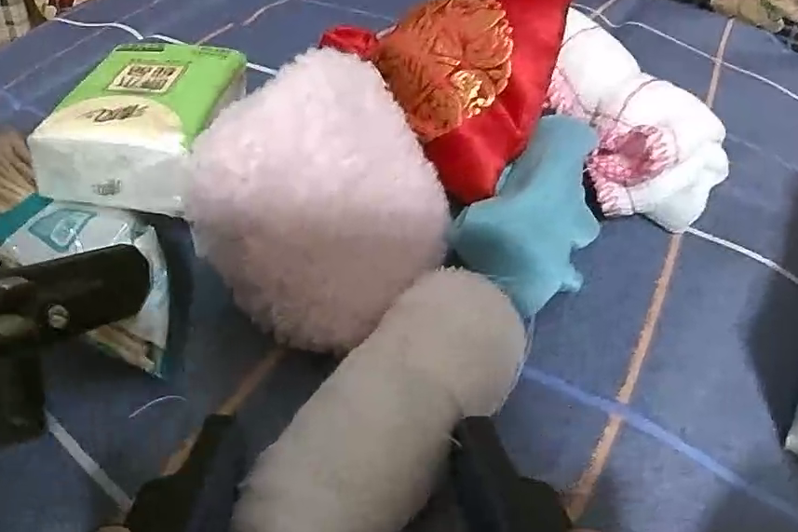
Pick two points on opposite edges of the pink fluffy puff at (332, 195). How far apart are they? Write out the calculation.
Actual size ~ 6.4 cm
Endpoints: (222, 278), (413, 136)
Apparent size = sqrt((413 - 222)**2 + (278 - 136)**2) = 238 px
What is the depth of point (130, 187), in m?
0.14
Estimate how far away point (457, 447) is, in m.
0.11
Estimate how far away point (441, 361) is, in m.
0.12
